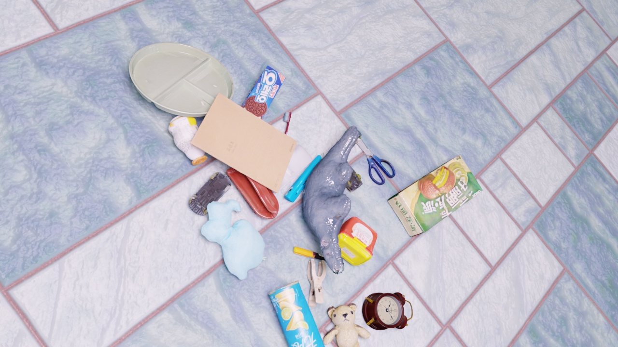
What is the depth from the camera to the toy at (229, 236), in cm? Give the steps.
Opposite edges: (208, 204), (256, 267)
True size parallel to the image plane ≈ 16.7 cm
Apparent size = √((256 − 208)² + (267 − 204)²) = 79 px
Focal length ≈ 440 px
Depth = focal length × true size ÷ apparent size = 440 × 16.7 ÷ 79 = 93.0 cm
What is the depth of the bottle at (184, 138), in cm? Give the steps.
Opposite edges: (179, 115), (194, 165)
True size parallel to the image plane ≈ 11.2 cm
Apparent size = √((194 − 179)² + (165 − 115)²) = 52 px
Depth = focal length × true size ÷ apparent size = 440 × 11.2 ÷ 52 = 94.8 cm
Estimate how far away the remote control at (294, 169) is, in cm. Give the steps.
Opposite edges: (307, 152), (280, 189)
True size parallel to the image plane ≈ 10.8 cm
Apparent size = √((307 − 280)² + (189 − 152)²) = 46 px
Depth = focal length × true size ÷ apparent size = 440 × 10.8 ÷ 46 = 103.3 cm
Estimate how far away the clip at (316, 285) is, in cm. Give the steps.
Opposite edges: (315, 259), (315, 306)
True size parallel to the image plane ≈ 10.4 cm
Apparent size = 306 − 259 = 47 px
Depth = focal length × true size ÷ apparent size = 440 × 10.4 ÷ 47 = 97.4 cm
